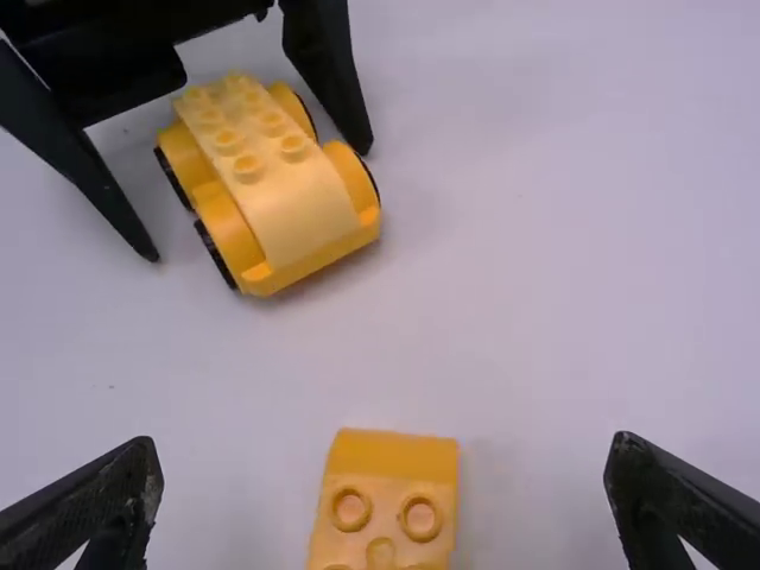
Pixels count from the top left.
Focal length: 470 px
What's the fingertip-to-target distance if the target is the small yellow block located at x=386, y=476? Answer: Approx. 0.7 inches
